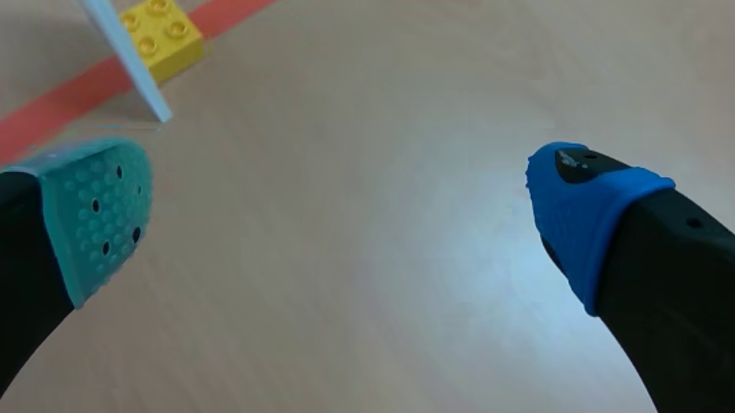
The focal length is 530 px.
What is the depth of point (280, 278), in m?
0.243
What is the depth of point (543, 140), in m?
0.277
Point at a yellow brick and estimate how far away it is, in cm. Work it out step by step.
Pixel: (160, 35)
Opposite edges: (143, 1), (184, 68)
Size in pixels = sqrt((184 - 143)^2 + (68 - 1)^2) = 79 px
True size ≈ 3.6 cm
Depth = focal length * true size / size in pixels = 530 * 3.6 / 79 = 24.2 cm
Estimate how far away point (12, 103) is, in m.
0.256
